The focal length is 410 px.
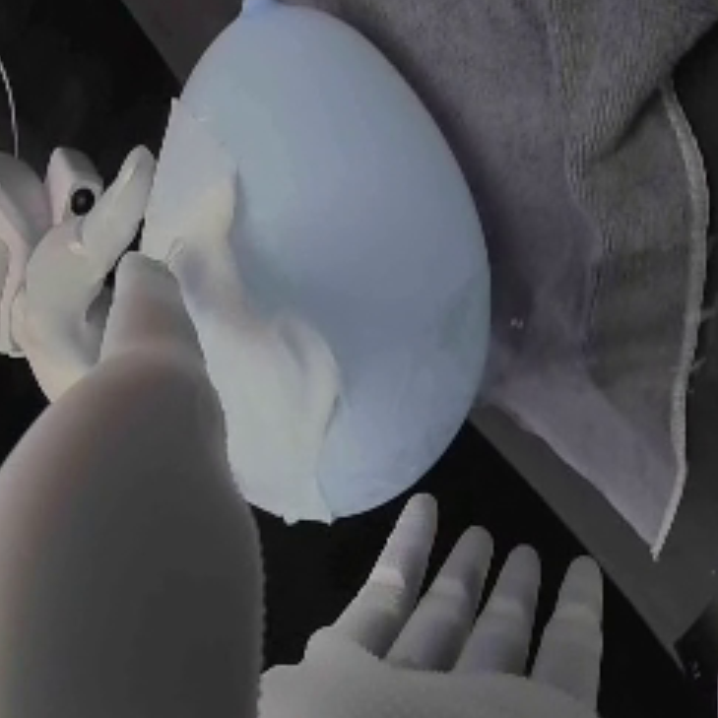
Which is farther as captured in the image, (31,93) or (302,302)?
(31,93)

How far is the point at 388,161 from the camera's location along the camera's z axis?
4.98 inches

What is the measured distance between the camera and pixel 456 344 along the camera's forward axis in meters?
0.14

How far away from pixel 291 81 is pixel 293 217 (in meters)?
0.04

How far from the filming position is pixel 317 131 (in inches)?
4.79

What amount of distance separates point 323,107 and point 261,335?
63 millimetres

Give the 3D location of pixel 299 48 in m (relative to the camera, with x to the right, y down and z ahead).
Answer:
(-0.017, -0.087, 0.126)

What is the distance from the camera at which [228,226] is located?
121mm

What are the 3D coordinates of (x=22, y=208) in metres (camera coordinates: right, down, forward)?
(-0.211, -0.090, 0.196)

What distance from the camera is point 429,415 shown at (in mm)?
149

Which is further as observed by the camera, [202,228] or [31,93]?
[31,93]

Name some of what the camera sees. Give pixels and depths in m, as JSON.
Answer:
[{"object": "mask-covered balloon", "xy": [329, 293], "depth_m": 0.125}]

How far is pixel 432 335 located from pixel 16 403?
1263 mm

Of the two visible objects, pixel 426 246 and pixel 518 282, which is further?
pixel 518 282

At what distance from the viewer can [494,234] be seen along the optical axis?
191 mm

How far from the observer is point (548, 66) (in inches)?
4.50

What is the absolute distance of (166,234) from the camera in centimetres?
13.5

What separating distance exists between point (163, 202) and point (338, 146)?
67mm
